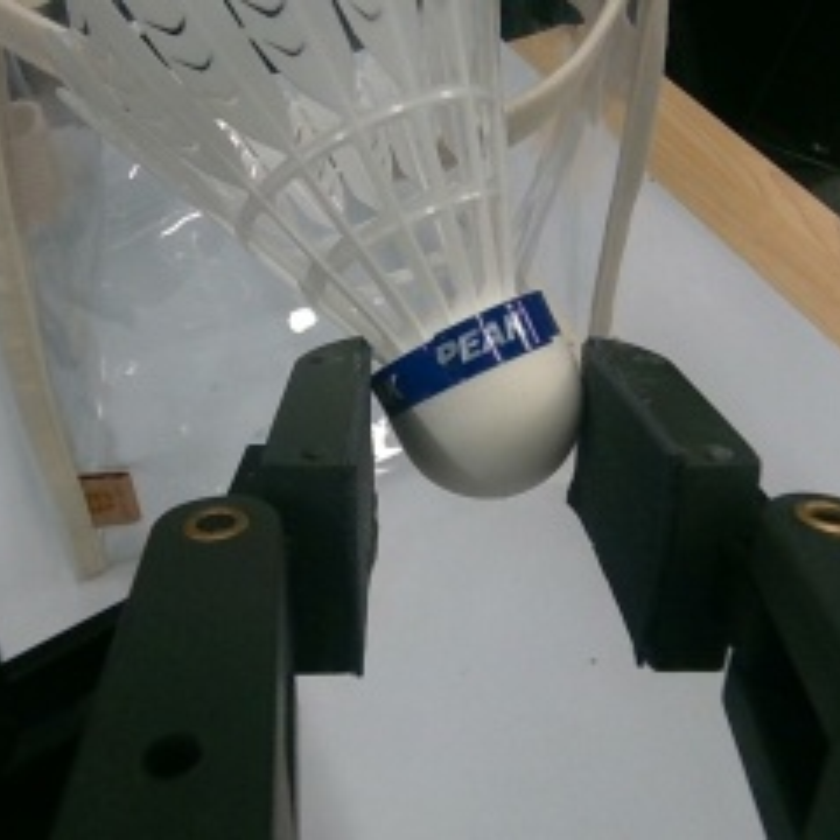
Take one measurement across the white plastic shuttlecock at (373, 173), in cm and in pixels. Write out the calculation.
Physical span ≈ 4.0 cm
Opposite edges: (276, 267), (499, 55)
Apparent span = sqrt((499 - 276)^2 + (267 - 55)^2) = 308 px
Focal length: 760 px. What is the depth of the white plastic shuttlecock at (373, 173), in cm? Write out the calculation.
Distance from the camera = focal length * physical span / apparent span = 760 * 4.0 / 308 = 9.9 cm
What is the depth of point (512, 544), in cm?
32.0
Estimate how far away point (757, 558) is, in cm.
7.4
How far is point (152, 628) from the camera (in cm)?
6.0
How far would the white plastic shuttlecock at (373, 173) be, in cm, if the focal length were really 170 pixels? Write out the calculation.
Distance from the camera = focal length * physical span / apparent span = 170 * 4.0 / 308 = 2.2 cm
